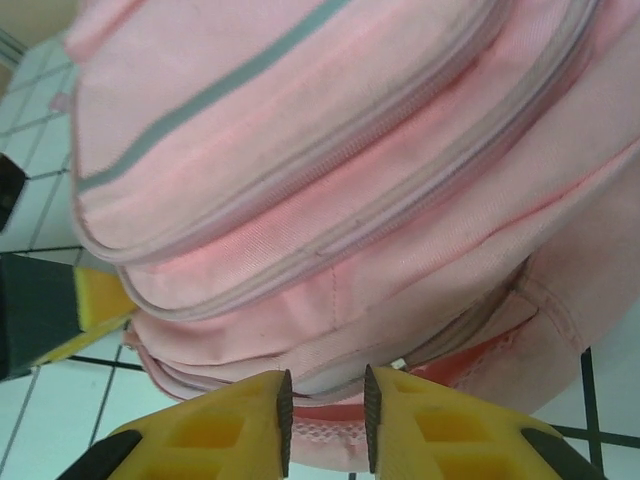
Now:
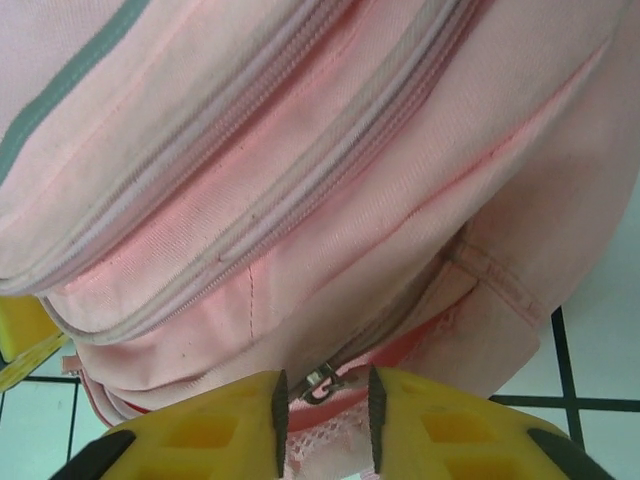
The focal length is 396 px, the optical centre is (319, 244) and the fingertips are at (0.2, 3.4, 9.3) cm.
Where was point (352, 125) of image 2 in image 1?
[452, 161]
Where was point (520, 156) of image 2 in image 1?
[585, 198]
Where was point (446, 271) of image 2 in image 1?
[511, 298]
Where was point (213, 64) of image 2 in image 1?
[347, 100]
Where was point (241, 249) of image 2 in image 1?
[339, 247]
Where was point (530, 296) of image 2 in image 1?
[574, 329]
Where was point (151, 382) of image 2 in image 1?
[224, 358]
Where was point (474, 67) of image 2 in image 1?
[552, 129]
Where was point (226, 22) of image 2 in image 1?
[362, 71]
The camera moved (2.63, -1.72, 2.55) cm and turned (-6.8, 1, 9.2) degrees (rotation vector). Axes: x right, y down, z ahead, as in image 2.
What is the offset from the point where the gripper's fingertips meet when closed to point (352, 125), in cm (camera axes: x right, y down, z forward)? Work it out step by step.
In image 1: (452, 161)
Lens distortion: small
Corrected for the turn = (452, 161) rotated by (6.8, -1, -9.2) degrees = (430, 91)
Disparity in x = 430 - 352 = 78 px
Pixels from centre = 430 - 319 = 111 px
Depth = (focal length * move right - pixels from centre * move ahead) / disparity = (396 * 2.63 - 111 * 2.55) / 78 = (1041.48 - 283.05) / 78 = 758.43 / 78 = 9.7 cm
Right of the camera = (x - centre x) * depth / focal length = (352 - 319) * 9.7 / 396 = 0.8 cm
Down from the camera = (y - centre y) * depth / focal length = (125 - 244) * 9.7 / 396 = -2.9 cm
Offset = (right, down, depth) - fingertips = (0.8, -2.9, 9.7) - (0.2, 3.4, 9.3) = (0.6, -6.3, 0.4) cm
Between the fingers? no
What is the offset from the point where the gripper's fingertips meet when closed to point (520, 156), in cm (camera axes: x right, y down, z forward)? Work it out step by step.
In image 1: (585, 198)
Lens distortion: small
Corrected for the turn = (585, 198) rotated by (6.8, -1, -9.2) degrees = (568, 108)
Disparity in x = 568 - 520 = 48 px
Pixels from centre = 568 - 319 = 249 px
Depth = (focal length * move right - pixels from centre * move ahead) / disparity = (396 * 2.63 - 249 * 2.55) / 48 = (1041.48 - 634.95) / 48 = 406.53 / 48 = 8.5 cm
Right of the camera = (x - centre x) * depth / focal length = (520 - 319) * 8.5 / 396 = 4.3 cm
Down from the camera = (y - centre y) * depth / focal length = (156 - 244) * 8.5 / 396 = -1.9 cm
Offset = (right, down, depth) - fingertips = (4.3, -1.9, 8.5) - (0.2, 3.4, 9.3) = (4.1, -5.3, -0.8) cm
Between the fingers? no
